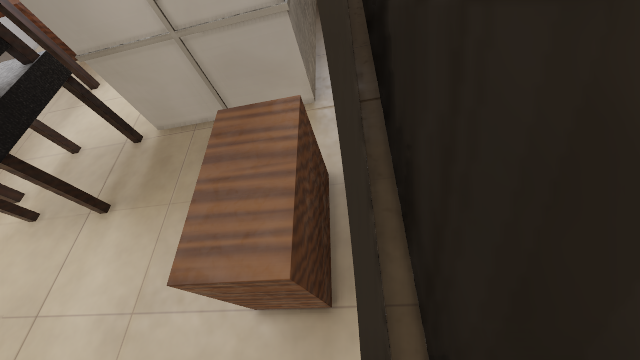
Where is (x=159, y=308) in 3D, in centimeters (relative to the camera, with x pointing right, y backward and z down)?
(-57.8, -94.6, 46.3)

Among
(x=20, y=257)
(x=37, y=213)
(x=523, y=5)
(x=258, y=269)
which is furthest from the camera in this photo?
(x=37, y=213)

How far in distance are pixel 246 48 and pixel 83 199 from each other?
0.973 m

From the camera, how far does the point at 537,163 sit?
0.156 meters

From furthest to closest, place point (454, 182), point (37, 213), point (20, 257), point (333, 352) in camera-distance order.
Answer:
point (37, 213), point (20, 257), point (333, 352), point (454, 182)

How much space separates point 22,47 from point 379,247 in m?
1.535

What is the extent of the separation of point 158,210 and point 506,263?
132.3 centimetres

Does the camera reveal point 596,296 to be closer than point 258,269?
Yes

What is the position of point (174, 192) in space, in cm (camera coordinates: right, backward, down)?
(-68.1, -123.0, 5.8)

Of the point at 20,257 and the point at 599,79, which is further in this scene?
the point at 20,257

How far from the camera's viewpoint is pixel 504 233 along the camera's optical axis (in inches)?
8.11

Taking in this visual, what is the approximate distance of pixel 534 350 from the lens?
0.184 m

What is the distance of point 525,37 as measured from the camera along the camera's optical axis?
152 mm

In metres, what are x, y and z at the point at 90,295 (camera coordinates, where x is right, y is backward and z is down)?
(-0.907, -1.038, 0.456)

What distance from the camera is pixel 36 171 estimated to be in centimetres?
100.6

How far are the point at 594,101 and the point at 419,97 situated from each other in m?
0.347

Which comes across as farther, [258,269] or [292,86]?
[292,86]

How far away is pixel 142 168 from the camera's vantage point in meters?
1.370

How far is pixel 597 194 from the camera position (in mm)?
117

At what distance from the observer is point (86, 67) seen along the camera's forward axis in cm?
220.5

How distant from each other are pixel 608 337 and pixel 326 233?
0.773 metres

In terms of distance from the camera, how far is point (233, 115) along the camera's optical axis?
0.761 metres

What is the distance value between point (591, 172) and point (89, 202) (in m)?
1.575
